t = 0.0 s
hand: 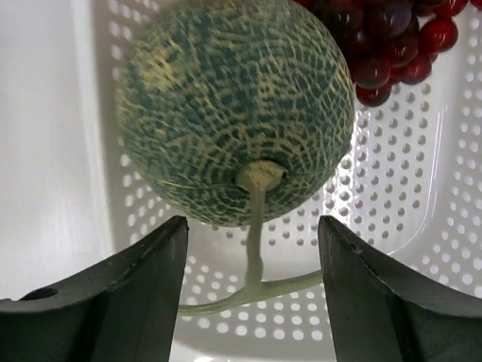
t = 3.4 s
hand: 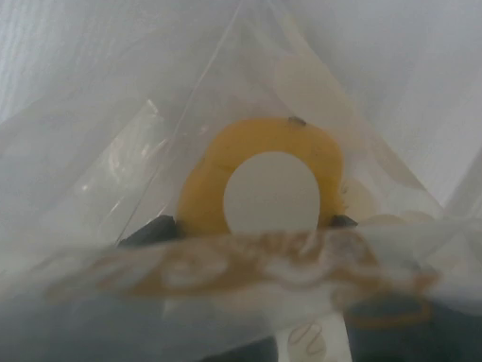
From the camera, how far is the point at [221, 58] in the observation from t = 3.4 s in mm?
169
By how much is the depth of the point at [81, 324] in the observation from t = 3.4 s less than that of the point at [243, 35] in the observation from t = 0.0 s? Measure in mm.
73
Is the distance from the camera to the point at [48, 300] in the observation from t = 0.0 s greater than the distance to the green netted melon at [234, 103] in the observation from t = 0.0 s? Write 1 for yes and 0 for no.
0
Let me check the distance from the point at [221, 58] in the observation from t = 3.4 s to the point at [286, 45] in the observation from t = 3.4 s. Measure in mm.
31
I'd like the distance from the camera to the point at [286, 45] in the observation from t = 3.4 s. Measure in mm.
169
